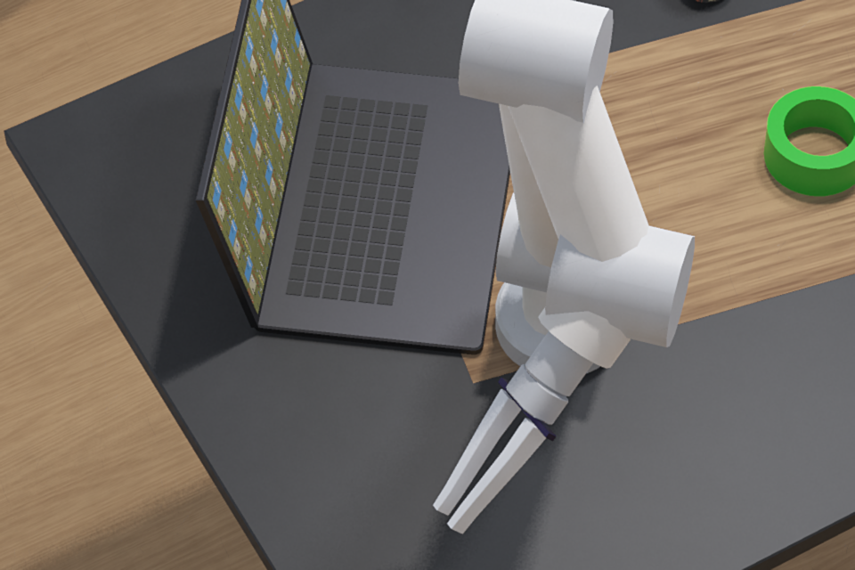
Taking 1 m as the threshold, is the laptop @ (352, 194) beyond it from the camera?
(A) Yes
(B) No
=> (A)
which of point (275, 323) and point (615, 183) does the camera see from farther away
(A) point (275, 323)
(B) point (615, 183)
=> (A)
Guess how far point (455, 295) is from the lens.
(A) 1.55 m
(B) 3.16 m
(C) 1.08 m
(D) 2.21 m
=> (B)
How far off is point (536, 552) from whoever took this picture?
(A) 3.00 m
(B) 1.45 m
=> (A)
Give me the depth of point (810, 87).
(A) 6.37 m
(B) 0.86 m
(C) 1.67 m
(D) 3.26 m
=> (D)
What is the distance between the camera and point (269, 248)?
(A) 15.22 m
(B) 3.18 m
(C) 33.28 m
(D) 6.96 m
=> (B)
Distance of point (535, 297) from the lens?
(A) 0.44 m
(B) 0.84 m
(C) 1.60 m
(D) 3.06 m
=> (D)
how far is it point (536, 552) to point (455, 295)
(A) 0.49 m
(B) 0.79 m
(C) 0.31 m
(D) 1.27 m
=> (C)
